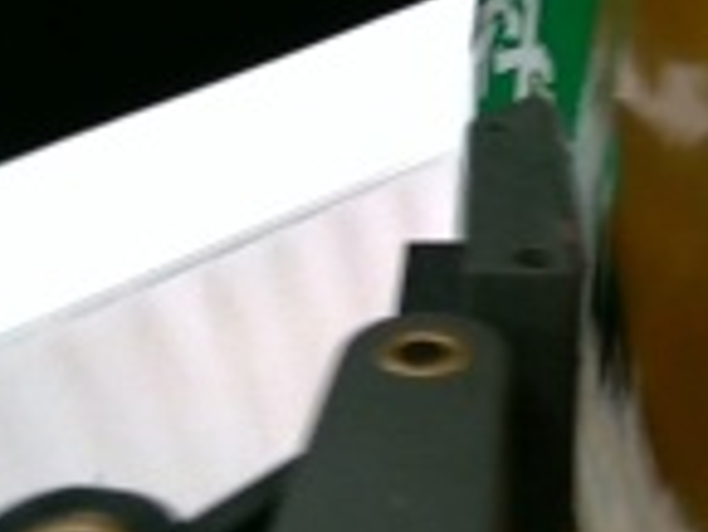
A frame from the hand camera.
whats closer to the camera the point at 437,339 or the point at 26,378
Answer: point at 437,339
in the picture how much farther away the point at 41,236 is than the point at 144,334
Use cm. Digits only.
Answer: 19.9
How far does the point at 41,197 lie from the point of view of this shot, in cm? Digits only.
Answer: 42.6
